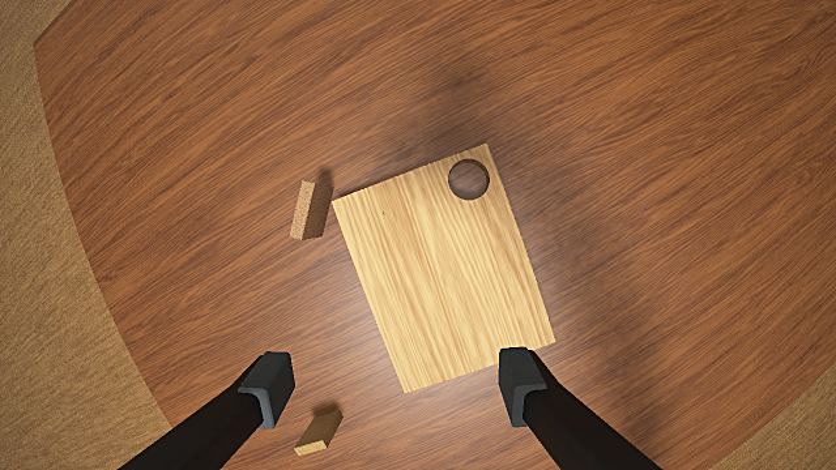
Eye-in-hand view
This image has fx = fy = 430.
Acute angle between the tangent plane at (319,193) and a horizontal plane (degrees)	90°
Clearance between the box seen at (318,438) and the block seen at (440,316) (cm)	8.9 cm
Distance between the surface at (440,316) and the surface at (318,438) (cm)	18.0 cm
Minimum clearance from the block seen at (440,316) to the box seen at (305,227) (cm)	1.0 cm
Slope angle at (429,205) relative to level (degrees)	0°
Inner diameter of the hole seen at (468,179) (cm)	4.1 cm
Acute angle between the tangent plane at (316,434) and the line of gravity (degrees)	0°
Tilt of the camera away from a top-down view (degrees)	5°
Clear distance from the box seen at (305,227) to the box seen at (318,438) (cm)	20.2 cm
